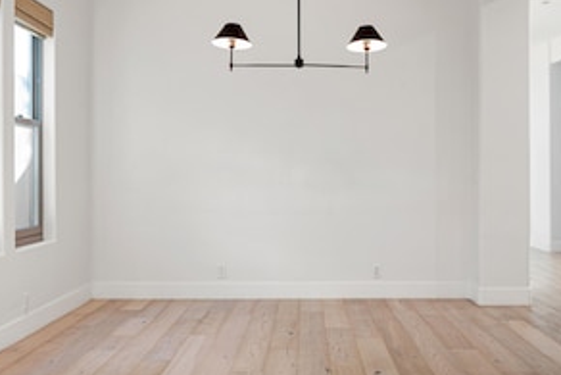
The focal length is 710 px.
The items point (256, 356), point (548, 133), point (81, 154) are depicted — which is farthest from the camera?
point (548, 133)

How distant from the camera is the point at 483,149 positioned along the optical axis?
6159 mm

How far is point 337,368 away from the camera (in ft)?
13.5

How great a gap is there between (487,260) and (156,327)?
2.89m

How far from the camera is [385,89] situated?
648 centimetres

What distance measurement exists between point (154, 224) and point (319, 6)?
2500mm

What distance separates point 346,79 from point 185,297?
8.11 ft

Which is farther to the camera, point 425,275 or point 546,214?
point 546,214

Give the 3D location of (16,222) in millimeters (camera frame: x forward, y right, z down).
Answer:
(5190, -1914, 249)

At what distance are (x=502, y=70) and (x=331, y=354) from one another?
3.13 meters

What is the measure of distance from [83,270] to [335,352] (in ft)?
9.07

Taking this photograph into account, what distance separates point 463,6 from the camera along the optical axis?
646 centimetres

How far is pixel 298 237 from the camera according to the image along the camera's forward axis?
21.3 ft

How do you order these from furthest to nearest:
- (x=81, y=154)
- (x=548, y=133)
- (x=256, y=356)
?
(x=548, y=133) > (x=81, y=154) > (x=256, y=356)

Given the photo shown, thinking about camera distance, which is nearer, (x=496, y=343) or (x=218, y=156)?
(x=496, y=343)

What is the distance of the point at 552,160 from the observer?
11.2 metres

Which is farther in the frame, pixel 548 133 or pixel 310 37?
pixel 548 133

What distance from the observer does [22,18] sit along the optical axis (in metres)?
4.99

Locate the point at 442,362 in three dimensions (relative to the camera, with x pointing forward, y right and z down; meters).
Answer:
(4.24, 0.97, 1.04)

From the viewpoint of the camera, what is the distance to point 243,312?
19.1ft

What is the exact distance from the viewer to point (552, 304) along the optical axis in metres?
6.16

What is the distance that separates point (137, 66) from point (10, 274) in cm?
249

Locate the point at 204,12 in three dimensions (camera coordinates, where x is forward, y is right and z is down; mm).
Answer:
(6483, -691, -1601)
